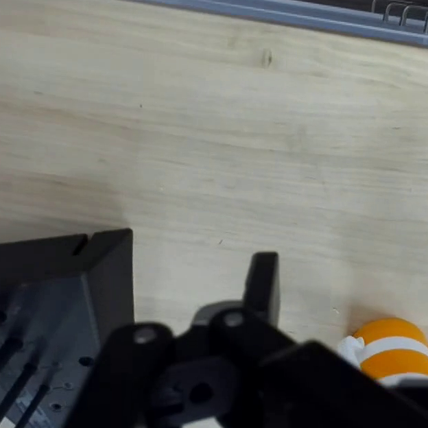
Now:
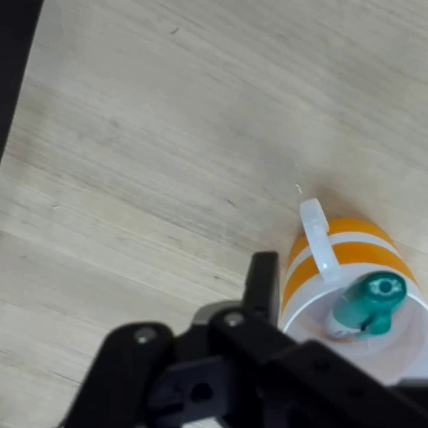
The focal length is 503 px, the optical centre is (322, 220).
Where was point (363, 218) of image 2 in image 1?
[389, 317]
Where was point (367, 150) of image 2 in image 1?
[377, 274]
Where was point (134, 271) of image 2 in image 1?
hidden
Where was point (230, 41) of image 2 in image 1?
[259, 236]
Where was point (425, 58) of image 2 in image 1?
[398, 205]
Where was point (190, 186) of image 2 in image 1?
hidden
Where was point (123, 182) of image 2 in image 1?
hidden
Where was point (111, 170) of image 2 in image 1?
hidden
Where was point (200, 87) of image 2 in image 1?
hidden
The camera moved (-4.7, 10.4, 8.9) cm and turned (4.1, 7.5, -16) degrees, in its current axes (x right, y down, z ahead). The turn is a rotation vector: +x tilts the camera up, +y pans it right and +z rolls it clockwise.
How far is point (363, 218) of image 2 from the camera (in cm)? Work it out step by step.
Same point in image 1: (389, 317)
Lens distortion: small
With the camera's turn undone = (389, 317) rotated by (-4.1, -7.5, 16) degrees = (290, 360)
Shift in y = 360 − 218 = 142 px
Pixels from centre = 360 − 220 = 140 px
Depth = (focal length × move down − pixels from centre × move ahead) / shift = (503 × 10.4 − 140 × 8.9) / 142 = (5231.2 − 1246) / 142 = 3985.2 / 142 = 28.1 cm
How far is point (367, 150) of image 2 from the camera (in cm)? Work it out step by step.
Same point in image 1: (377, 274)
Lens distortion: small
With the camera's turn undone = (377, 274) rotated by (-4.1, -7.5, 16) degrees = (290, 314)
Shift in y = 314 − 150 = 164 px
Pixels from centre = 314 − 220 = 94 px
Depth = (focal length × move down − pixels from centre × move ahead) / shift = (503 × 10.4 − 94 × 8.9) / 164 = (5231.2 − 836.6) / 164 = 4394.6 / 164 = 26.8 cm
